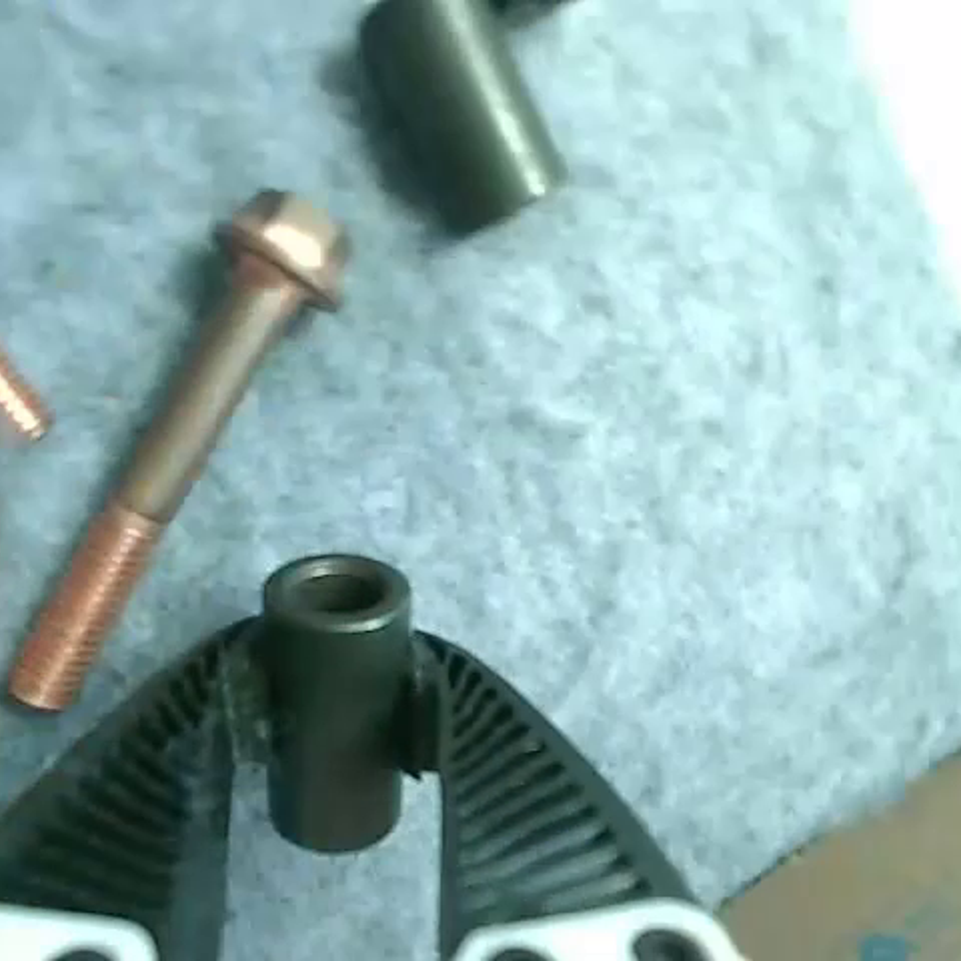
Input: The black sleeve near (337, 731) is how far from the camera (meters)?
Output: 0.109 m
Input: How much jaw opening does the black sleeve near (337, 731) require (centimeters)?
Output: 1.8 cm
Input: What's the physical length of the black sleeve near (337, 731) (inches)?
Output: 1.5 in
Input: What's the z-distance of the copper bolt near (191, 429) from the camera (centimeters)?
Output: 12.0 cm
